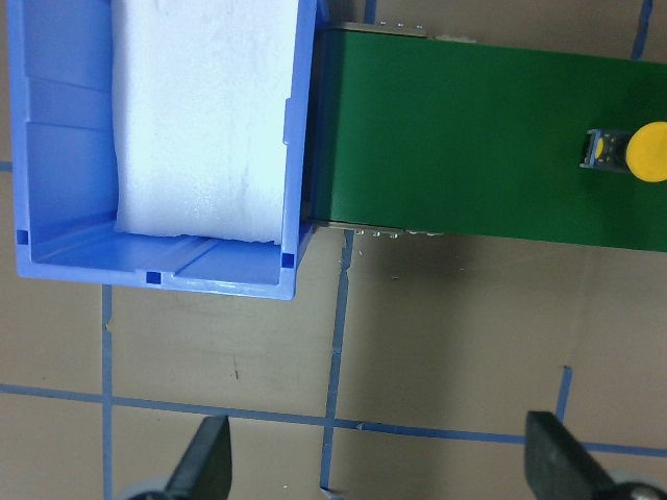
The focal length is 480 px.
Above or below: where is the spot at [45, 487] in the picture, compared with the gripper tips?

below

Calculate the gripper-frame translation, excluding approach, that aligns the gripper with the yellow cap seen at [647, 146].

20.0 cm right, then 11.0 cm up

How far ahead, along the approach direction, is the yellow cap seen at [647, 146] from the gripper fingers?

18.6 cm

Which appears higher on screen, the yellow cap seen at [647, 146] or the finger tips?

the yellow cap seen at [647, 146]

